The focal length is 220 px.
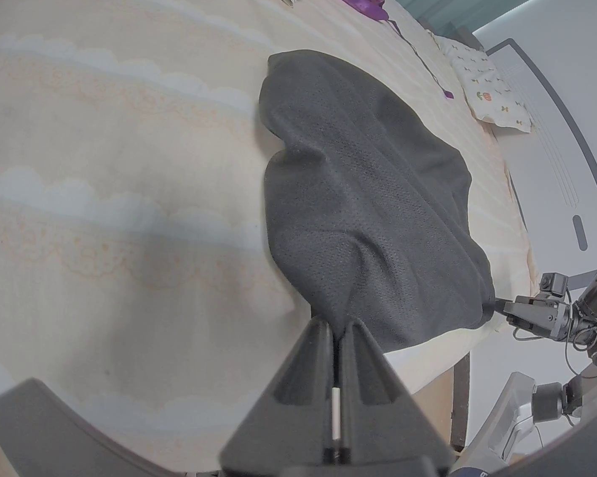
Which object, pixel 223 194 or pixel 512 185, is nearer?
pixel 223 194

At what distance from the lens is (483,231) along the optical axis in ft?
1.035

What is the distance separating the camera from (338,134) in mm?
103

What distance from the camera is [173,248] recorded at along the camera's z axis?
3.47 inches

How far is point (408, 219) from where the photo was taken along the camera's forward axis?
0.127 metres

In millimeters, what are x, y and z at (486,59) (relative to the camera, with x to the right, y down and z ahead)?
(1060, -1014, 699)

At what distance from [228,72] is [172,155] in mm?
69

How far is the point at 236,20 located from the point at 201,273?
0.617 feet

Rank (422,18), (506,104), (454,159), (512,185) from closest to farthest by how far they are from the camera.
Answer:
(454,159) < (506,104) < (512,185) < (422,18)

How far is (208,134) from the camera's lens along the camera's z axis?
10.3 centimetres

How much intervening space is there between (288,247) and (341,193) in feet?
0.118

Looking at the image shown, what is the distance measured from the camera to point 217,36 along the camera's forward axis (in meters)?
0.112

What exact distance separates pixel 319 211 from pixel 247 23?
0.172m

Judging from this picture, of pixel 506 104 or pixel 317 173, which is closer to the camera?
pixel 317 173

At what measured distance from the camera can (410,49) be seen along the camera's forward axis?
0.372 meters

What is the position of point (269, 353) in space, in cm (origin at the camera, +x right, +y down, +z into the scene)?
(-1.4, 5.4, 9.9)

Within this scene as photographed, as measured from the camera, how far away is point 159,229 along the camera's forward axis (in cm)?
8.6

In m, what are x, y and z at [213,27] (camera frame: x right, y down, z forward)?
(-0.069, -0.146, 0.111)

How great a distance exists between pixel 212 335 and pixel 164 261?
0.117 ft

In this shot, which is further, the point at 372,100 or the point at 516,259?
the point at 516,259

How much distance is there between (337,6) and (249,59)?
0.272 m

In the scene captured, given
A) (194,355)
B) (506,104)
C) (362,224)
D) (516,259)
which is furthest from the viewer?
(506,104)

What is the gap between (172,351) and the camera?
0.080m
